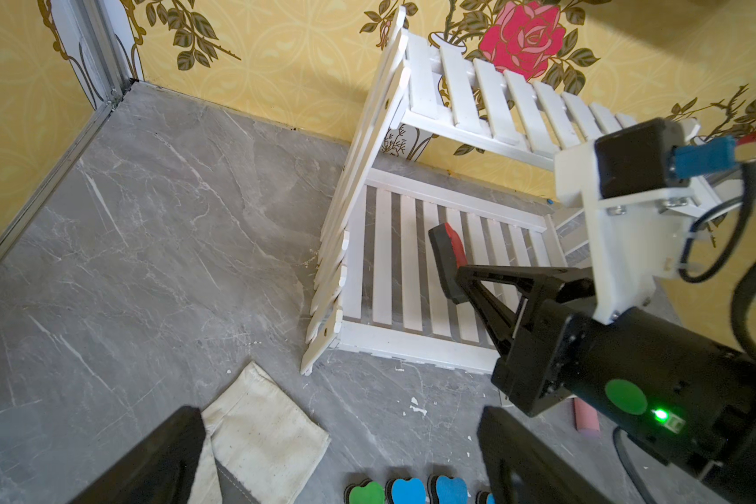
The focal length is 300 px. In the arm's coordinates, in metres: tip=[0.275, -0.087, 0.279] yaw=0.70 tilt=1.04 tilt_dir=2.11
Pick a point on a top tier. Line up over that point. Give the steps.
Top tier: at (461, 132)
Going straight down, the gripper lands at: (273, 441)
Gap right in the image ≈ 0.086 m
Gap up in the image ≈ 0.161 m
Image right, in the arm's axes = (cos(yaw), sin(yaw)) = (cos(0.70), sin(0.70)) = (0.765, 0.644)
Image up, in the arm's axes = (-sin(yaw), cos(yaw)) = (-0.644, 0.765)
Move = gap right × image right + gap up × image up = 0.086 × (0.765, 0.644) + 0.161 × (-0.644, 0.765) = (-0.038, 0.179) m
Goal = tip + move = (0.275, -0.087) + (-0.038, 0.179) = (0.237, 0.092) m
Distance to move = √((-0.038)² + 0.179²) = 0.183 m
Lined up before moving (within 0.02 m)? 0.183 ≥ 0.02, so no
